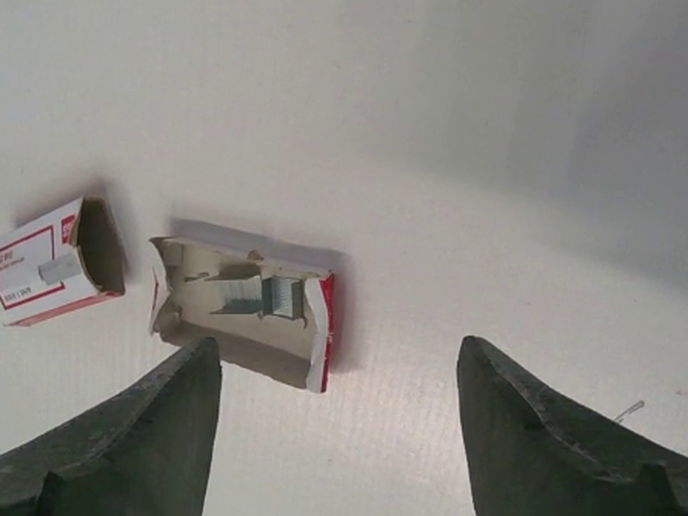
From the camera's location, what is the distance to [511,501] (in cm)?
10.2

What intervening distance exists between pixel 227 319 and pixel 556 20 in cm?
14.5

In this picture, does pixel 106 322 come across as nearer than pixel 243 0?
No

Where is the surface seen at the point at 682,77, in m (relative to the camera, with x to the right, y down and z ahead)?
(0.078, -0.041, 0.152)

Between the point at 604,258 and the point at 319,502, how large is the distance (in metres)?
0.130

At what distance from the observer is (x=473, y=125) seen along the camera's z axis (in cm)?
18.0

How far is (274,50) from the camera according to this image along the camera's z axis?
0.684ft

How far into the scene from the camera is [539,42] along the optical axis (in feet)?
0.549

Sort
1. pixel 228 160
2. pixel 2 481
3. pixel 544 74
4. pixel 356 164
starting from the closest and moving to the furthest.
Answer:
pixel 2 481
pixel 544 74
pixel 356 164
pixel 228 160

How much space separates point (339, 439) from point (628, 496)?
163 mm

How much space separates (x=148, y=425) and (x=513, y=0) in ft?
0.448

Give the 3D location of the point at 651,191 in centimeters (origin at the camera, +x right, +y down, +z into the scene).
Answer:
(7.4, -1.6, 15.9)

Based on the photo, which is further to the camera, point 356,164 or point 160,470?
point 356,164

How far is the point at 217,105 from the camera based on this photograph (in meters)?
0.224

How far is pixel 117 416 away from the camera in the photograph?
0.316ft

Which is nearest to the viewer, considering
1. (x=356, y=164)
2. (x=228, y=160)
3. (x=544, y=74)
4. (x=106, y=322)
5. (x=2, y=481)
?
(x=2, y=481)

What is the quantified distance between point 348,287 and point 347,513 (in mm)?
80

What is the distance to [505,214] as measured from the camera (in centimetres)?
17.9

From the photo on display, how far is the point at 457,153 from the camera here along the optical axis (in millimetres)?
183

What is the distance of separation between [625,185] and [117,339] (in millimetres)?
202

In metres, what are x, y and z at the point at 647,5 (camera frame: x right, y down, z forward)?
(0.070, -0.059, 0.154)

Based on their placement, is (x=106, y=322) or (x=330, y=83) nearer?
(x=330, y=83)

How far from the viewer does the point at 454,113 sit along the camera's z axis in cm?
18.2
